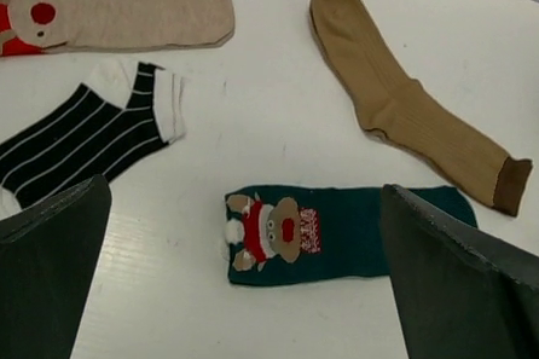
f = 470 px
(1) farther from the fingertips — the striped sock at [120, 117] or the brown sock at [396, 109]?
Solution: brown sock
(2) Is the beige red-toed sock at [44, 12] or the dark teal fabric sock at [289, 235] located farther from the gripper's fingertips?
Solution: beige red-toed sock
